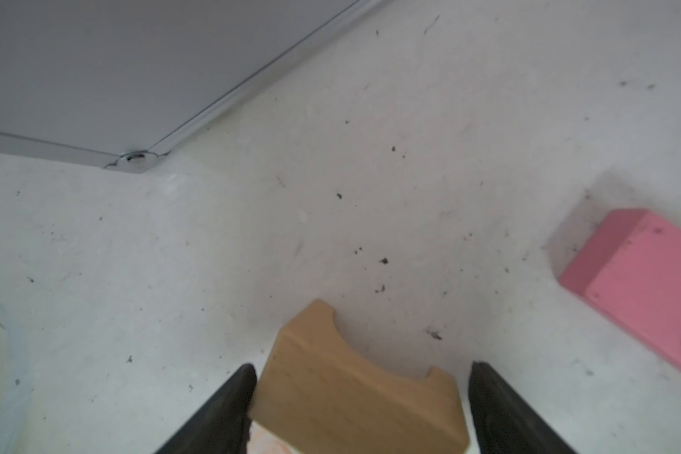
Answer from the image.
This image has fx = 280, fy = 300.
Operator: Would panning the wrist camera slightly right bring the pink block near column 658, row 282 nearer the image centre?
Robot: Yes.
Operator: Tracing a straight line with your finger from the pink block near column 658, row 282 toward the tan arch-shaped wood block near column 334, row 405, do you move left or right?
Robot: Left.
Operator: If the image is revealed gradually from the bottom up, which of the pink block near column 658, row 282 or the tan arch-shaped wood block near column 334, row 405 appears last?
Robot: The pink block.
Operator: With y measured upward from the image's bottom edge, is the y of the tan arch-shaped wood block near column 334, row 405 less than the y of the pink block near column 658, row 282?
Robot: Yes.
